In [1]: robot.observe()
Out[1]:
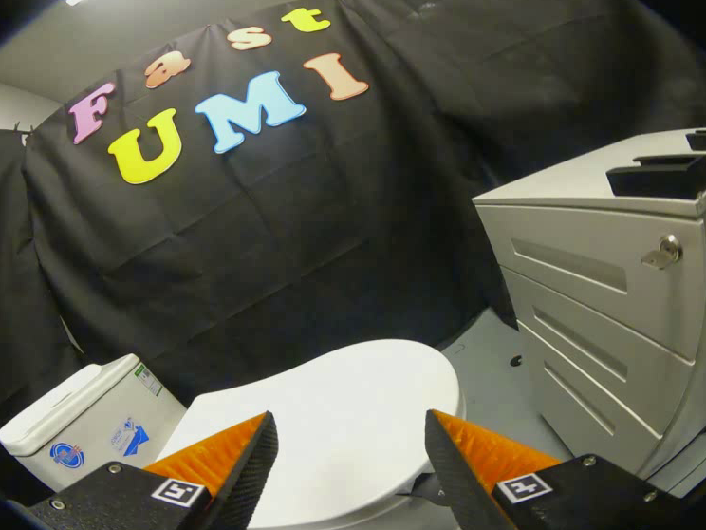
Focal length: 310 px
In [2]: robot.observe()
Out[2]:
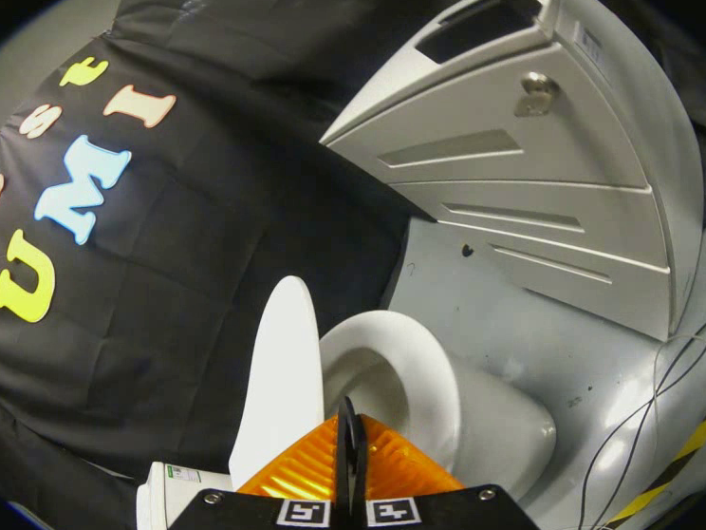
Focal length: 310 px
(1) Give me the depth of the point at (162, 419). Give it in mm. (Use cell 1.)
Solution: about 401 mm
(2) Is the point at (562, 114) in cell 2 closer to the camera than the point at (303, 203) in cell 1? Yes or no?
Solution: yes
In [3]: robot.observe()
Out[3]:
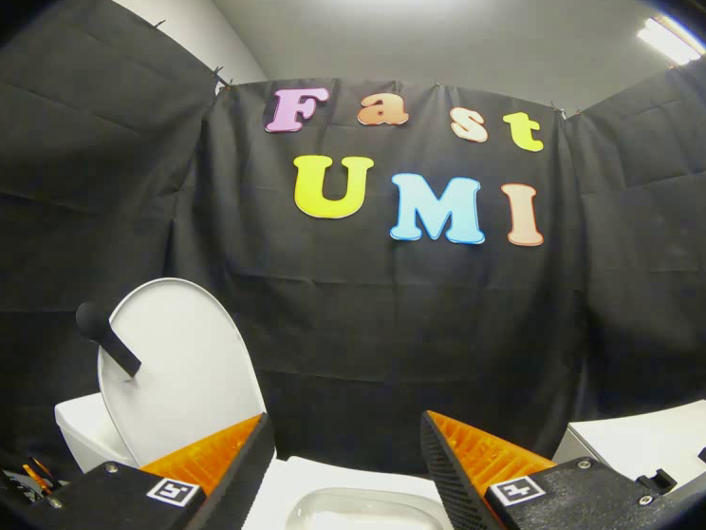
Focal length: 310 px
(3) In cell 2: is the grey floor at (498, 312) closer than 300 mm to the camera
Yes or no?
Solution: no
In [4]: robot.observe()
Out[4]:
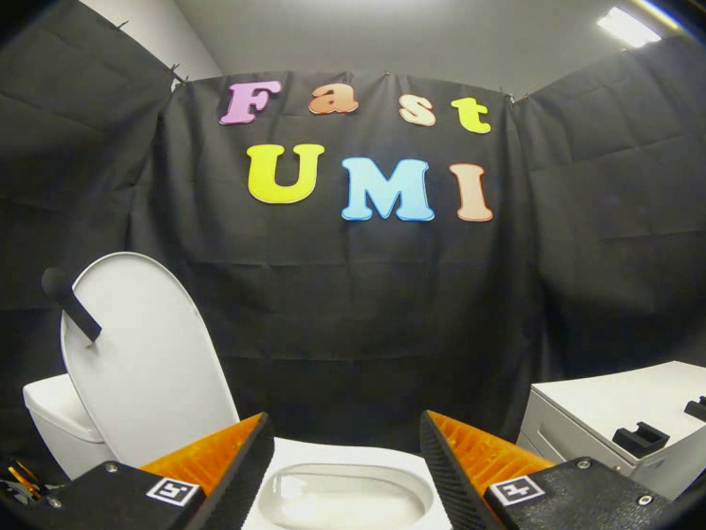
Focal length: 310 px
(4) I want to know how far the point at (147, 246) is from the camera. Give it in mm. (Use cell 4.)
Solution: about 1058 mm
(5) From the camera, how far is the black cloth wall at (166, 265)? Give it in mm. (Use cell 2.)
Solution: about 866 mm
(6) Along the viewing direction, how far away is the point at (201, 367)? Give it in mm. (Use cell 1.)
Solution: about 1006 mm
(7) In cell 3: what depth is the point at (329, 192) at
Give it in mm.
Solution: about 1171 mm
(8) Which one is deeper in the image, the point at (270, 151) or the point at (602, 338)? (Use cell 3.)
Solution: the point at (270, 151)
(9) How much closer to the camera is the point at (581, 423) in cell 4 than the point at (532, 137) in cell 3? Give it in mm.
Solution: 814 mm
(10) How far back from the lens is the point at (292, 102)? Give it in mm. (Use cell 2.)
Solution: about 897 mm
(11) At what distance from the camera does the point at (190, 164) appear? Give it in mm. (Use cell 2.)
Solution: about 898 mm
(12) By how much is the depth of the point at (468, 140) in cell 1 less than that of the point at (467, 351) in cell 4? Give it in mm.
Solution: 154 mm
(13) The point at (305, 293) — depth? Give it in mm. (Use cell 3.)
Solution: about 1122 mm
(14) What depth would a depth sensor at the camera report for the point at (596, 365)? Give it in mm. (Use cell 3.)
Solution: about 854 mm
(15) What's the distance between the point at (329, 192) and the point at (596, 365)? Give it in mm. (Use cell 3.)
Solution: about 1297 mm
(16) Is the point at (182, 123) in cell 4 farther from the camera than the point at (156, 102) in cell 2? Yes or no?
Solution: yes
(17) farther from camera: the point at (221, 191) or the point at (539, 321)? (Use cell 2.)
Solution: the point at (221, 191)
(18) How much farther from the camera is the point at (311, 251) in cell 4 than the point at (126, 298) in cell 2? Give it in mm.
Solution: 344 mm
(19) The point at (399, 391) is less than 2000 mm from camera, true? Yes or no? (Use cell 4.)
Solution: yes
